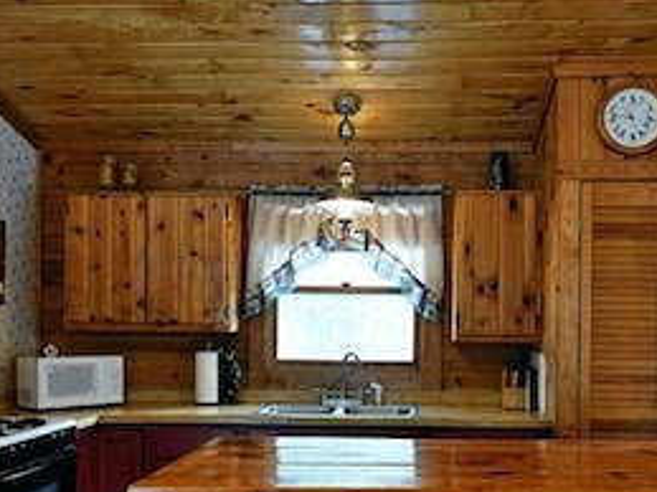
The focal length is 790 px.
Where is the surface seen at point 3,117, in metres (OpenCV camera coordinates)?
(-1.72, -0.66, 4.45)

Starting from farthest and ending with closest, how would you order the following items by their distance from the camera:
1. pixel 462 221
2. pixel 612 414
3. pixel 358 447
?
pixel 462 221, pixel 612 414, pixel 358 447

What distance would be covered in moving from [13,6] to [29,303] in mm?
1722

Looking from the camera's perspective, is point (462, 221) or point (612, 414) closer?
point (612, 414)

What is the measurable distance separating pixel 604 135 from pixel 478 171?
1.01 metres

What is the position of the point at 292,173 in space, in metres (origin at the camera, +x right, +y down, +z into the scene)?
(-0.19, -0.40, 4.62)

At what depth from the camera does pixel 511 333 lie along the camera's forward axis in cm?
404

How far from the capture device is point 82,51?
392 centimetres

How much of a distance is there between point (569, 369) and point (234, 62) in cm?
214

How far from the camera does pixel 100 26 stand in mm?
3701

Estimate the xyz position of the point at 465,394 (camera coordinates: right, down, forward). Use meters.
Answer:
(0.79, 0.85, 4.36)

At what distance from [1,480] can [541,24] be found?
9.42 ft

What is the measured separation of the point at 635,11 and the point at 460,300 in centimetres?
159

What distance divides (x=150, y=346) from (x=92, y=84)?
4.79 feet

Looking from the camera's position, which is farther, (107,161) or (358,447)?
(107,161)

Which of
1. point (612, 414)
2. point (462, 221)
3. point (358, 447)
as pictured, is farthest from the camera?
point (462, 221)

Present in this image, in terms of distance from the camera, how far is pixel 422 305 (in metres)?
4.34

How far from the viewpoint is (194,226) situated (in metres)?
4.34

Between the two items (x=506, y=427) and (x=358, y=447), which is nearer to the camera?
(x=358, y=447)

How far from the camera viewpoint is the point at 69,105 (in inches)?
173

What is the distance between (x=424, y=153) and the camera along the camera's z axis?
178 inches

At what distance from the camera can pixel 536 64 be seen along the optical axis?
3.72 meters

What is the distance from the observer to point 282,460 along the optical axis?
2.04 metres
